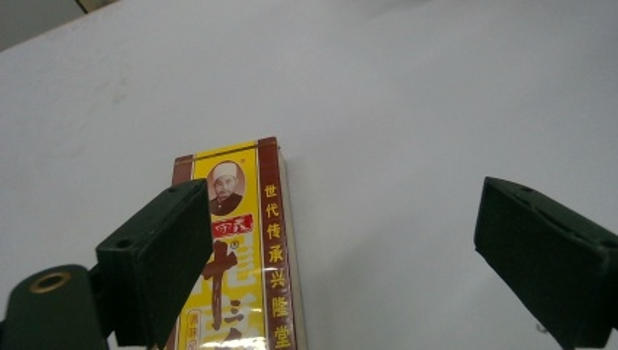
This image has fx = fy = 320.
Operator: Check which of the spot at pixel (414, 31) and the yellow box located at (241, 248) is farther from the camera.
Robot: Probably the spot at pixel (414, 31).
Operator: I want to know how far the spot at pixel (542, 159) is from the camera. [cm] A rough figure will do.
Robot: That's 16 cm.
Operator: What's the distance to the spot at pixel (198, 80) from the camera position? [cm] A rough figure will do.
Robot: Roughly 25 cm from the viewpoint.
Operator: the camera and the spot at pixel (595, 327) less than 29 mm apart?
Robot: nope
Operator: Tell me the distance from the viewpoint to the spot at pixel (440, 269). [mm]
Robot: Maybe 142 mm.
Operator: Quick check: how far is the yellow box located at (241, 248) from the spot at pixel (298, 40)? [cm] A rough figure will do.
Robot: About 19 cm apart.
